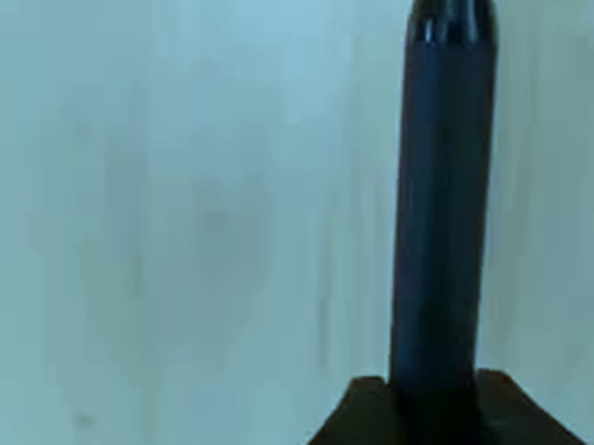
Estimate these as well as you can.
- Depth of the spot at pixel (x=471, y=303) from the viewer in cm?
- 9.8 centimetres
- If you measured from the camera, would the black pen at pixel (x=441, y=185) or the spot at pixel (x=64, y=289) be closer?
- the black pen at pixel (x=441, y=185)
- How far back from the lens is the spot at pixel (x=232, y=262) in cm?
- 13.2 centimetres
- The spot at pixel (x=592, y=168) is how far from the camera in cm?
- 12.4 centimetres
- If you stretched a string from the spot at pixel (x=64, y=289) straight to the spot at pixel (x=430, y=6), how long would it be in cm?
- 7.3 centimetres
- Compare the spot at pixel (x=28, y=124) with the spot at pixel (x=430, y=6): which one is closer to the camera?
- the spot at pixel (x=430, y=6)
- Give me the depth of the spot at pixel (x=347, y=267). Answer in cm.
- 13.0 centimetres
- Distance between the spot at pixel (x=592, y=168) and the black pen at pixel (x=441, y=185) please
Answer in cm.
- 4.0 centimetres
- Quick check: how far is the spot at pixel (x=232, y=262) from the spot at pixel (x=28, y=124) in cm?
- 3.6 centimetres
